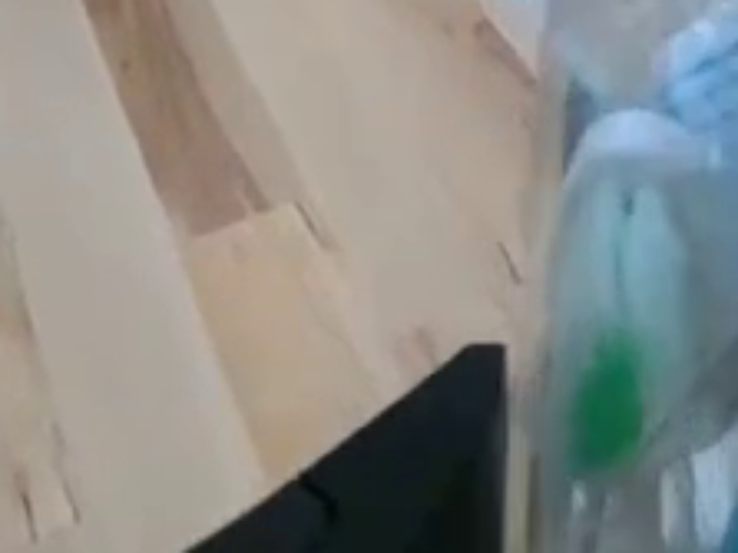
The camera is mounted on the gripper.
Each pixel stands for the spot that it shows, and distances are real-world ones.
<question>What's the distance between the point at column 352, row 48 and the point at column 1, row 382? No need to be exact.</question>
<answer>16 cm</answer>
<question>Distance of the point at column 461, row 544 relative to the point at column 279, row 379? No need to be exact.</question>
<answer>22 cm</answer>
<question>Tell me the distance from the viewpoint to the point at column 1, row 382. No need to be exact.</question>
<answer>32 cm</answer>
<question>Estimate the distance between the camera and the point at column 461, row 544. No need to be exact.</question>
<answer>8 cm</answer>
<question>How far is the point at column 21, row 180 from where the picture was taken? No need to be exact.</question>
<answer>37 cm</answer>
